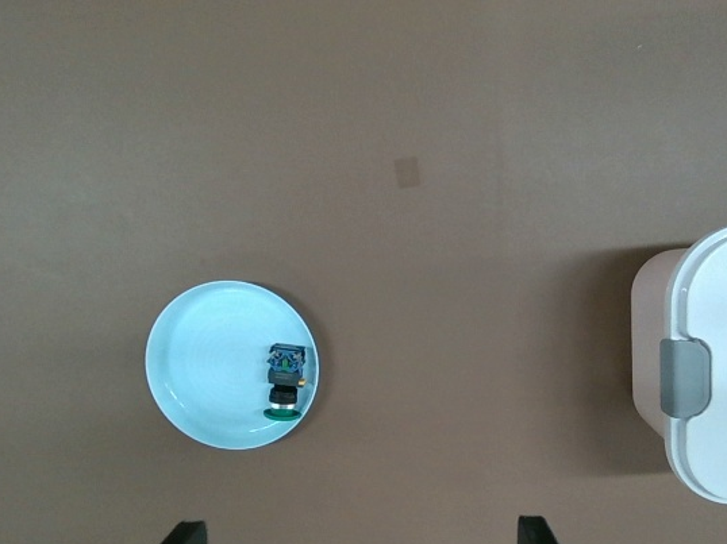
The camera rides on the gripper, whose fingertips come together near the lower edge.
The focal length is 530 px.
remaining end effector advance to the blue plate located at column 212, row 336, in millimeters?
405 millimeters
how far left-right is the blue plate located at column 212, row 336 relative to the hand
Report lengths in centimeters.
19.2 centimeters left
